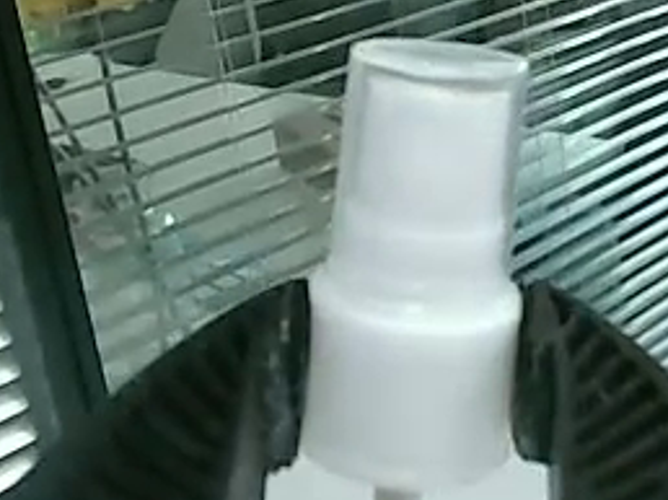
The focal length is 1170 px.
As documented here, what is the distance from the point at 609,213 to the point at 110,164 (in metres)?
0.52

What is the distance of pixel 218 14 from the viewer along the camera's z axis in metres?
0.81

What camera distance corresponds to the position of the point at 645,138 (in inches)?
44.18

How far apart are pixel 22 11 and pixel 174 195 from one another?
0.16 m

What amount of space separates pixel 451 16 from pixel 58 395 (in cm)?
42.2

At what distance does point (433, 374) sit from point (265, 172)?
742mm

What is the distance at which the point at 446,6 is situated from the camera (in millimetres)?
939

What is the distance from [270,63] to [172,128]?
90 millimetres

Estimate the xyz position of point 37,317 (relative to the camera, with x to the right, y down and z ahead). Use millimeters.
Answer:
(-185, 41, 764)

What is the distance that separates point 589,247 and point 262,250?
1.190 feet

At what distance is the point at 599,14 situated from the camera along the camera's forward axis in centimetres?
105.4

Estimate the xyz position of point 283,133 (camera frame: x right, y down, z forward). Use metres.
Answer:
(-0.037, -0.086, 0.867)

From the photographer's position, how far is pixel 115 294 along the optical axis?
809 mm

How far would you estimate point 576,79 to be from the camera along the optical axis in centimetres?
104.6

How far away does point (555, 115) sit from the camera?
1.03m

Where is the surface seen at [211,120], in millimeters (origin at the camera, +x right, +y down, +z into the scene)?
(-86, -91, 825)

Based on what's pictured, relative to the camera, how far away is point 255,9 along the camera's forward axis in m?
0.83

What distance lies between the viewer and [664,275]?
1171 millimetres
